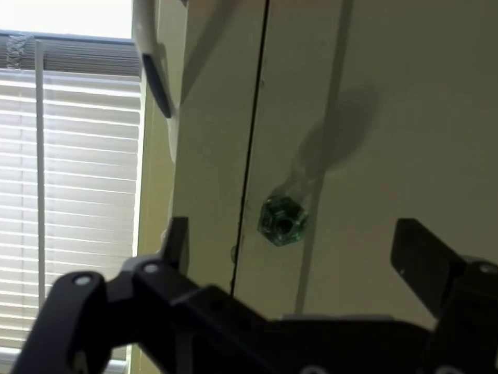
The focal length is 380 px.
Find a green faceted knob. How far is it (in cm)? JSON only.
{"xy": [284, 216], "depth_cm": 23.4}
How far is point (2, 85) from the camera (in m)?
0.534
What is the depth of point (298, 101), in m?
0.227
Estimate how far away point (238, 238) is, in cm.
24.7
